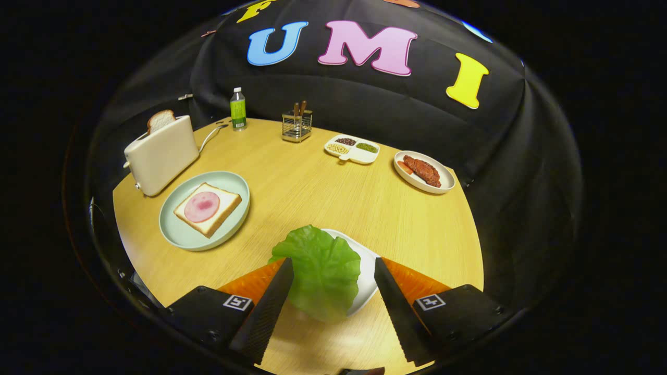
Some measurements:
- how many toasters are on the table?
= just one
- The white tray located at (368, 273) and the green-labelled bottle located at (238, 108): which of them is farther from the lens?
= green-labelled bottle
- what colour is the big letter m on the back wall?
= pink
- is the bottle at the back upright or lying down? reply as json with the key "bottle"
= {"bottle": "upright"}
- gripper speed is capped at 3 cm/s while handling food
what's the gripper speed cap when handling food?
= the gripper speed is capped at 3 cm/s.
- So how far is the surface at (393, 209) from the green-labelled bottle located at (238, 108), in meters? Number only.
= 0.671
